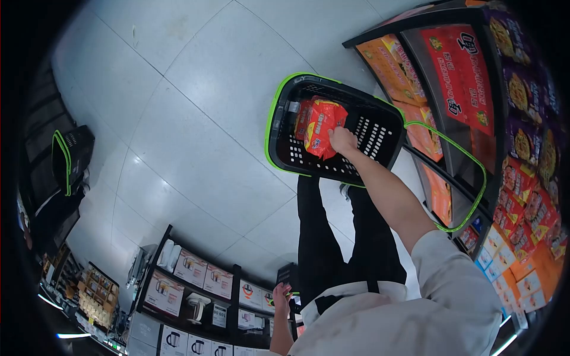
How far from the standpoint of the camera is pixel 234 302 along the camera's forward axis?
145.1 centimetres

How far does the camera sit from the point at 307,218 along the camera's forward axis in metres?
0.724

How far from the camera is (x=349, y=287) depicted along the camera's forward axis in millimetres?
457

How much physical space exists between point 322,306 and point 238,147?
3.171ft

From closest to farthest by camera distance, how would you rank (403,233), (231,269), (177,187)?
(403,233) < (177,187) < (231,269)

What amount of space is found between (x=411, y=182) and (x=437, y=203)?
0.379 metres

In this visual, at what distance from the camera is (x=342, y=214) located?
1393 mm

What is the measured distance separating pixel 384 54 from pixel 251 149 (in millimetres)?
897

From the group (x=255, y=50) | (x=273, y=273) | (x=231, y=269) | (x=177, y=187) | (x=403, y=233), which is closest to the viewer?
(x=403, y=233)

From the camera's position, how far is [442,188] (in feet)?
3.205

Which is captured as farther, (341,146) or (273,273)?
(273,273)

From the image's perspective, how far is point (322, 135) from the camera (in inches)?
23.90

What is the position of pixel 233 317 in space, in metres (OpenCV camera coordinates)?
(-0.581, 1.181, 1.316)

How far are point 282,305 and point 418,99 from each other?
1.015 m

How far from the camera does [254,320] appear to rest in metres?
1.502

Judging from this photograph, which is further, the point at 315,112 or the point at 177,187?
the point at 177,187

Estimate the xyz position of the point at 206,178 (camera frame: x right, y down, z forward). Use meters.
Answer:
(-0.624, -0.083, 1.150)

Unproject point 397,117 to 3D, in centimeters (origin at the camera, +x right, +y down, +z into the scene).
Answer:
(39.5, -28.4, 59.0)

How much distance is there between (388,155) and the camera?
0.714 meters

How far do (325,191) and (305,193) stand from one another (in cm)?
75.4

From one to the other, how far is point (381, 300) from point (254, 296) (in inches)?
69.14

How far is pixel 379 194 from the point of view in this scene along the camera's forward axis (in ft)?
1.136

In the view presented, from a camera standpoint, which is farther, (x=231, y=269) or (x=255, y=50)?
(x=231, y=269)
